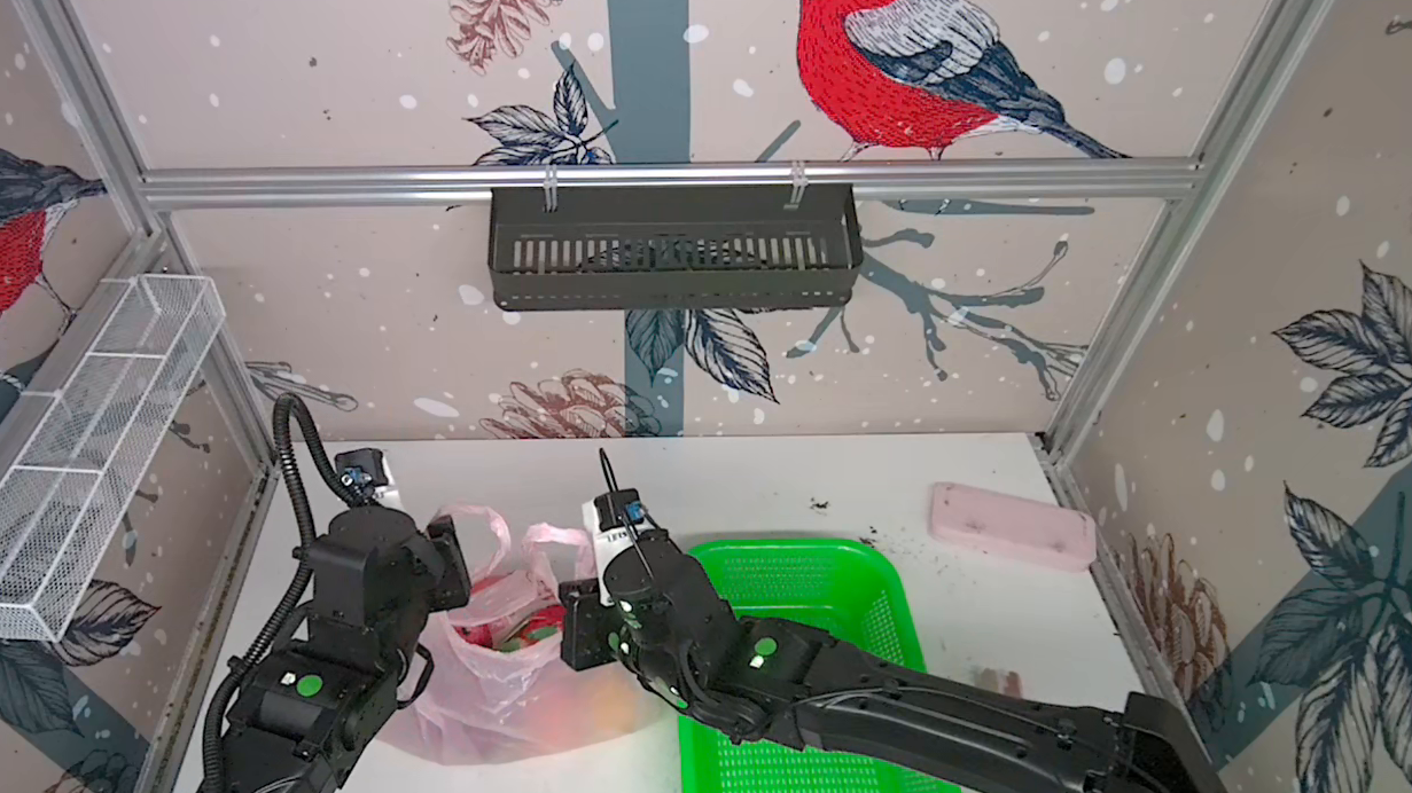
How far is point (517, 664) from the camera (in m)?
0.81
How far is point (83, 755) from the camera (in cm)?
88.0
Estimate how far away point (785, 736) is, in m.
0.57
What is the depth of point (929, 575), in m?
1.10
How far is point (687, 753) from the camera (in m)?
0.83
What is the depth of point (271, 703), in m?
0.52
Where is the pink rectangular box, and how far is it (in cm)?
(1031, 530), 110.8 cm
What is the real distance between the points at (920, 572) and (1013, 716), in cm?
63.6
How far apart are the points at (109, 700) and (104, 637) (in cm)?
6.9
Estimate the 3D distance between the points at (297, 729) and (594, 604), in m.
0.26
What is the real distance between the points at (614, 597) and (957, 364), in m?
0.83
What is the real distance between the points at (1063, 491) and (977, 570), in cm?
26.6
